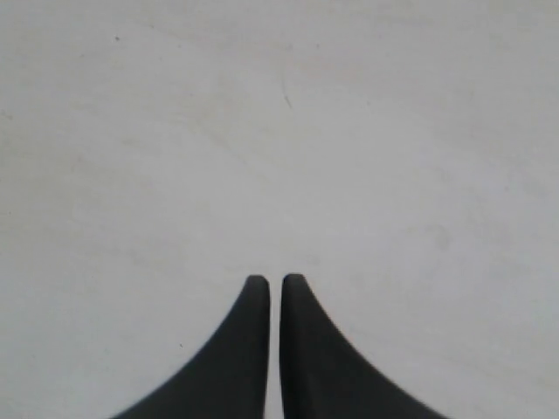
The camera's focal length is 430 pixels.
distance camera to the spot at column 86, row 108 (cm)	24
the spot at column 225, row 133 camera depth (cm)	24
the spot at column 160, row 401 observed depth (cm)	6
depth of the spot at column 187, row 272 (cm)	26
